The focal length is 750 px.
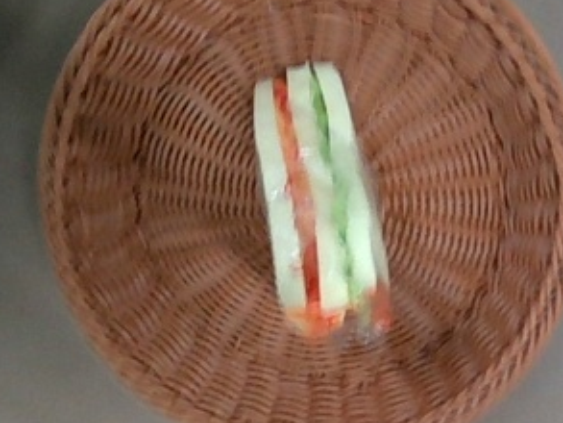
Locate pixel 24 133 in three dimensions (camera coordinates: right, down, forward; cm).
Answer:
(-15.4, -4.6, 48.5)

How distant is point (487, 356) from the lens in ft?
1.312

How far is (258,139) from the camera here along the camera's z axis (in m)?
0.397

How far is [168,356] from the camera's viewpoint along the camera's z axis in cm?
44.9

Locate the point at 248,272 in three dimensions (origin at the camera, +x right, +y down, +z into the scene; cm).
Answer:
(-1.9, 3.7, 45.7)

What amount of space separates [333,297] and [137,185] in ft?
0.579

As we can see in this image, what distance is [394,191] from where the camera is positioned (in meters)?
0.426

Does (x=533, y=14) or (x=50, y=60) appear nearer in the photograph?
(x=533, y=14)

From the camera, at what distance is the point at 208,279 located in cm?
46.2

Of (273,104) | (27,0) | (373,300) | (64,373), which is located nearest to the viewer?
(373,300)

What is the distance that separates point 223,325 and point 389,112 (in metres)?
0.165

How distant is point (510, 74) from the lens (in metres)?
0.379

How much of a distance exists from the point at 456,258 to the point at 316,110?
0.395 feet

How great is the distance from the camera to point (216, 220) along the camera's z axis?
0.455 m

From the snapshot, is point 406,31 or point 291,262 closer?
point 291,262

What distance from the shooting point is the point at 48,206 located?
0.429 metres

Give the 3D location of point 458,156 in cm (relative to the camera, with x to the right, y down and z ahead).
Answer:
(10.1, -3.1, 41.9)

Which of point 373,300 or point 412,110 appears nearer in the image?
point 373,300

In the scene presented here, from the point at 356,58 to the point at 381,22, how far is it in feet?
0.079

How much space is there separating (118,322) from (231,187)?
0.333 feet

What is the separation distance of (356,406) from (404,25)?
8.65 inches

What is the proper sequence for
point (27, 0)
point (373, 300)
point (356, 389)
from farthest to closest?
point (27, 0)
point (356, 389)
point (373, 300)

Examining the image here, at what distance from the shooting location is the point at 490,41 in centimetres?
37.7
